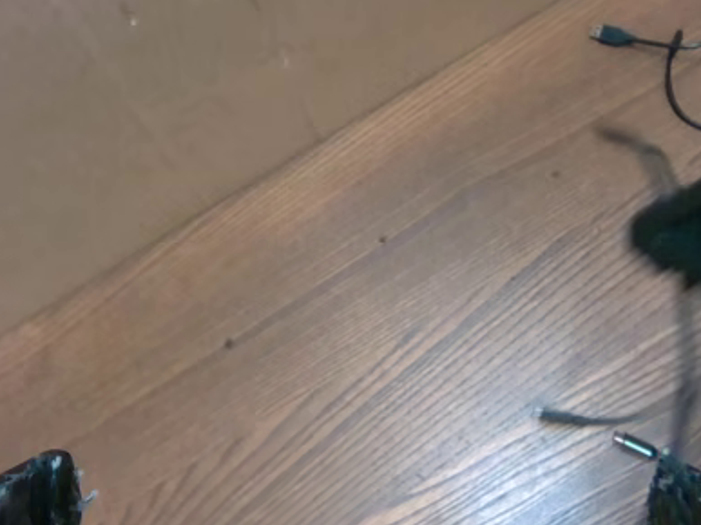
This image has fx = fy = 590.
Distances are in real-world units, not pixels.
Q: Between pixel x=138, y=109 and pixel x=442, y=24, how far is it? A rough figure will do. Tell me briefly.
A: 326 mm or so.
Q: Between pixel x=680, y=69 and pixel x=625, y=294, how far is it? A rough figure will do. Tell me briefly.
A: 262 mm or so.
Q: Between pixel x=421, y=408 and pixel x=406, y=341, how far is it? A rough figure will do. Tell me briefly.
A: 63 mm or so.
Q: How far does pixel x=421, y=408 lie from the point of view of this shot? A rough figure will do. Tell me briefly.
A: Roughly 498 mm.
